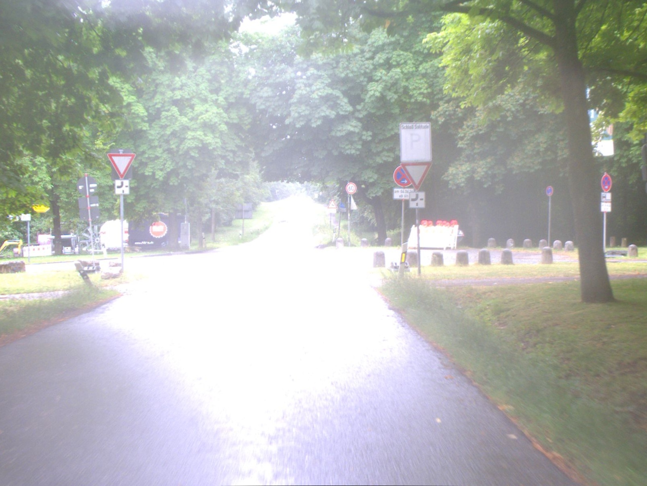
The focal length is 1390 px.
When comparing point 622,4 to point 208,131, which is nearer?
point 622,4

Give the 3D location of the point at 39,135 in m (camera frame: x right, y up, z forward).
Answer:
(-6.11, 2.31, 29.82)

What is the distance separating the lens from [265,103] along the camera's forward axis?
7449 centimetres

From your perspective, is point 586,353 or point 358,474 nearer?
point 358,474

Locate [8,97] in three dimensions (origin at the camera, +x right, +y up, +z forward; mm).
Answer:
(-6583, 3014, 28951)

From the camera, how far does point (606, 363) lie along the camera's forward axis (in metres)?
18.4

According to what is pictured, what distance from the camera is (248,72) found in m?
76.1

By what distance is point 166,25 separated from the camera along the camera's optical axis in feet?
92.5

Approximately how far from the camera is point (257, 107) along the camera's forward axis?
249 feet

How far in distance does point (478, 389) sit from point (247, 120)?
6296 centimetres

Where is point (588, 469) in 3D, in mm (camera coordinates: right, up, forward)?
(1765, -1494, 9227)

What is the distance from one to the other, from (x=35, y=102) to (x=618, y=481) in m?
23.3

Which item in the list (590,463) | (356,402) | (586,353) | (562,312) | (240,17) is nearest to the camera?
(590,463)

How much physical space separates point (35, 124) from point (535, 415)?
18589 mm

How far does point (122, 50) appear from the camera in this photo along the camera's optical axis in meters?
28.8

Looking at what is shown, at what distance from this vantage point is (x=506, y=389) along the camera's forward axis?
43.5ft

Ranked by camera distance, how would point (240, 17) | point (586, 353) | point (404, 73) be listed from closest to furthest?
point (586, 353)
point (240, 17)
point (404, 73)

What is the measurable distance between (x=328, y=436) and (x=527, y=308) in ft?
60.1

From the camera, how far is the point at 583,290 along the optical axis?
96.8 feet

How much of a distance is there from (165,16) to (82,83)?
6.98 feet

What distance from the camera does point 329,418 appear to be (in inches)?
422

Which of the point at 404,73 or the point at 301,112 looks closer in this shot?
the point at 404,73

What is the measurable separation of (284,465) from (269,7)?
15.5m
